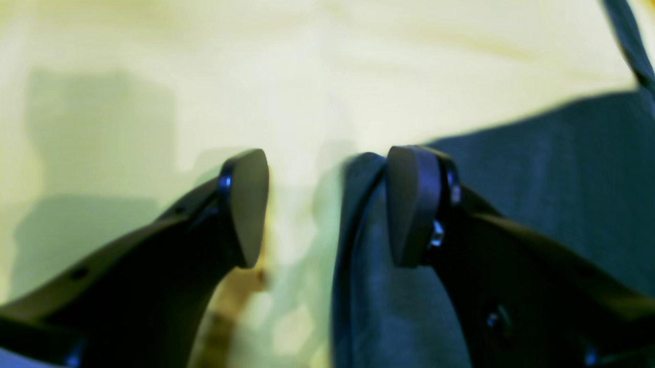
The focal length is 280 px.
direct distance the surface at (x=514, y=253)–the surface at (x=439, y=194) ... 1 inch.
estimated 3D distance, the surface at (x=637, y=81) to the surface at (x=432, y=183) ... 13 inches.
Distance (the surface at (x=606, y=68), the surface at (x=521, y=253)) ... 12 inches.
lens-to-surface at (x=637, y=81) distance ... 10 inches.
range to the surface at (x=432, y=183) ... 3 inches.
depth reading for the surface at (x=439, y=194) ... 3 inches.
